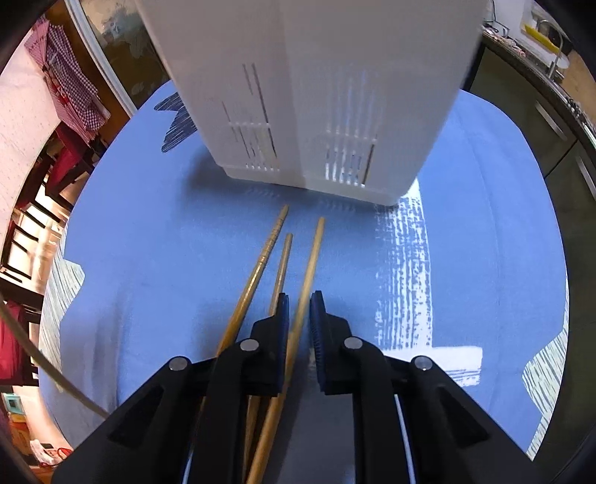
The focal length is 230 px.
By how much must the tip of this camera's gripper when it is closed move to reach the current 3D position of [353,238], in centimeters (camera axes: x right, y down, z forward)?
(3.5, -4.1, 1.3)

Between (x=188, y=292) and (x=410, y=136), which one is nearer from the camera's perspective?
(x=410, y=136)

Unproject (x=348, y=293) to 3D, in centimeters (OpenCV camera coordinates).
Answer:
(3.0, 2.8, 13.0)

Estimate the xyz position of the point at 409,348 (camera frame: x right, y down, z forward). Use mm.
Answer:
(67, 60, 114)

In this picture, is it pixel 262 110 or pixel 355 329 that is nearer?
pixel 262 110

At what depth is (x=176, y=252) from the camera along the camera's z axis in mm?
150

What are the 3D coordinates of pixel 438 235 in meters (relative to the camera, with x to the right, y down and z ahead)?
(0.099, -0.007, 0.137)

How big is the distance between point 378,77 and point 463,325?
146mm

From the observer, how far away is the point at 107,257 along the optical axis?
156 millimetres

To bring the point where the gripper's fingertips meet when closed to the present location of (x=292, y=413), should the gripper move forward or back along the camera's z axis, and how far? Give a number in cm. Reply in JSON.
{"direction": "back", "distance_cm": 2.3}

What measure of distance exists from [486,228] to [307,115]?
0.158 m

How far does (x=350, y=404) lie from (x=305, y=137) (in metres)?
0.148

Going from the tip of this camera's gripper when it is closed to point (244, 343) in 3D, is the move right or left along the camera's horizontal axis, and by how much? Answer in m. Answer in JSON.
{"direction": "left", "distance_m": 0.020}

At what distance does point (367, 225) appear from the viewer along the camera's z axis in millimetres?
145

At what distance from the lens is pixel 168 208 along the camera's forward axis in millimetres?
166

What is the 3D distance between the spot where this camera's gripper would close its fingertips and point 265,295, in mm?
21

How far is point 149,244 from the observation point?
0.510 feet

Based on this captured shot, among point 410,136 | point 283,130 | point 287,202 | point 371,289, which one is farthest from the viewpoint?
point 287,202

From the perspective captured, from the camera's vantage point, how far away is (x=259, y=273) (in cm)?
13.7

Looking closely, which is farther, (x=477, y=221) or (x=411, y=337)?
(x=477, y=221)

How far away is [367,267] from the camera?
0.441ft

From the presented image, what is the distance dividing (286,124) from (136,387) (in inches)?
7.85

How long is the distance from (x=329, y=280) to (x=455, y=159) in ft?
0.533

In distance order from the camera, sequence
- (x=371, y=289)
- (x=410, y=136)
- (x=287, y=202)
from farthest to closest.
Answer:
1. (x=287, y=202)
2. (x=371, y=289)
3. (x=410, y=136)

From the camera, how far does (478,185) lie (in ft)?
0.490

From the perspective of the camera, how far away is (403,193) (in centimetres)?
12.8

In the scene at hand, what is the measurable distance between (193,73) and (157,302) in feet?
0.472
